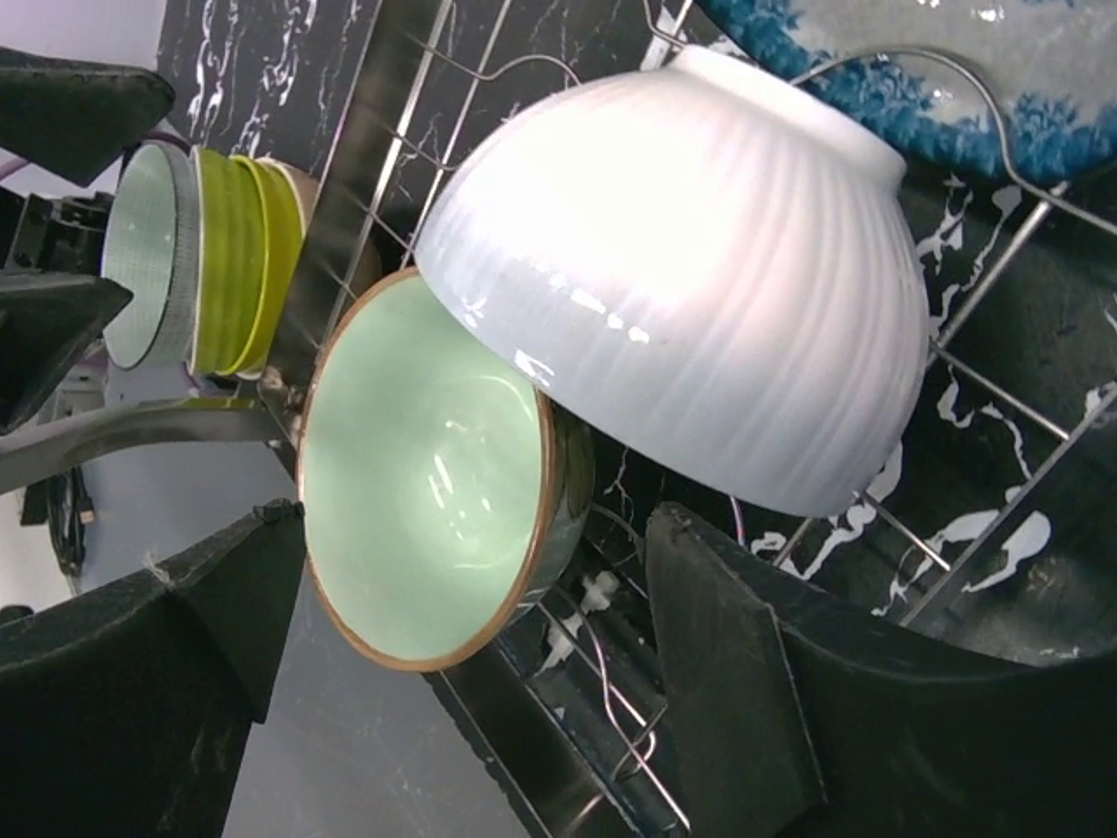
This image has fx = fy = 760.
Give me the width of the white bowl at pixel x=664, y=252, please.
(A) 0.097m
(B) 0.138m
A
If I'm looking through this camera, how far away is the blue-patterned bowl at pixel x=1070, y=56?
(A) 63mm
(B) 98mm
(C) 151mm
C
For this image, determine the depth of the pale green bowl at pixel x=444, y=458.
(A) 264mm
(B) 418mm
A
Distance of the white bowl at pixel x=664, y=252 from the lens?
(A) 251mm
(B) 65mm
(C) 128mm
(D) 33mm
C
